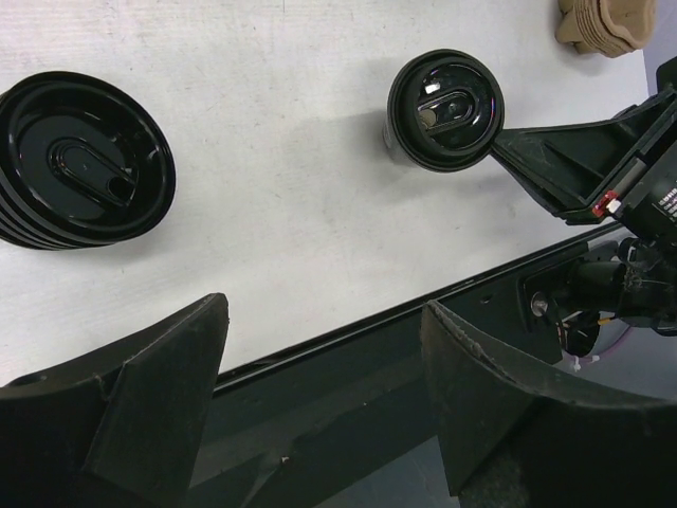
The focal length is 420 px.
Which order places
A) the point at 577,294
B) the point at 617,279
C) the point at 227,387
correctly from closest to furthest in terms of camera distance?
the point at 227,387
the point at 617,279
the point at 577,294

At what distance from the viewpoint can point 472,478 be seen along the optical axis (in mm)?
90

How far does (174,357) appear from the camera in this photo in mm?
103

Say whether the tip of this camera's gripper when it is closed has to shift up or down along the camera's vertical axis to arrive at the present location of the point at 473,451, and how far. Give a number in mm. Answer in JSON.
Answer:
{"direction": "down", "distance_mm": 25}

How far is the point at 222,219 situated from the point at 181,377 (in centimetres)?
24.3

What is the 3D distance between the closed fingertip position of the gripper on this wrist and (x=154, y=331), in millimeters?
60

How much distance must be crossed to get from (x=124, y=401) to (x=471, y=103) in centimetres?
30.3

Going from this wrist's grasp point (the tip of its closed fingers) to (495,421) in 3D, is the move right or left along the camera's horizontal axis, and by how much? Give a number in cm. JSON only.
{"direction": "right", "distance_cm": 3.5}

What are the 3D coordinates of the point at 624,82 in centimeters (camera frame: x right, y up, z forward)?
(41.2, 25.3, 58.8)

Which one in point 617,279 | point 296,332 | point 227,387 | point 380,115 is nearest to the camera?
point 227,387

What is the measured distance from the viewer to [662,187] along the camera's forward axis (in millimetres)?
288

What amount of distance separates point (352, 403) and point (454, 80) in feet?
0.96

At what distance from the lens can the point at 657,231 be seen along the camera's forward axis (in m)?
0.30

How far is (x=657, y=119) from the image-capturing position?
11.32 inches

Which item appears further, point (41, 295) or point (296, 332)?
point (296, 332)

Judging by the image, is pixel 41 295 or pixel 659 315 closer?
pixel 41 295

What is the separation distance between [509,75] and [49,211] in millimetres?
482

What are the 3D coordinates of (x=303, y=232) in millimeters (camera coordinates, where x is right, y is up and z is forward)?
(-29, 23, 369)

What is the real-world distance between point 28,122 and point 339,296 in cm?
26.2

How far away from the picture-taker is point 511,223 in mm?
487

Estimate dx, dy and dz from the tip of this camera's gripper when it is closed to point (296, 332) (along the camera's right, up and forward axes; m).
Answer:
(-0.030, -0.048, 0.219)

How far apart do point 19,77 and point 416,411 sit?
0.43 metres

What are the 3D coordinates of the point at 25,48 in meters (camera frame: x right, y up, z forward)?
(-0.208, 0.141, 0.275)

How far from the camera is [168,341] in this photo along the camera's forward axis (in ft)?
0.33

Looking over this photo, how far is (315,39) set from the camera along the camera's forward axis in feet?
1.22

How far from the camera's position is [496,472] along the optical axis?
7.7cm
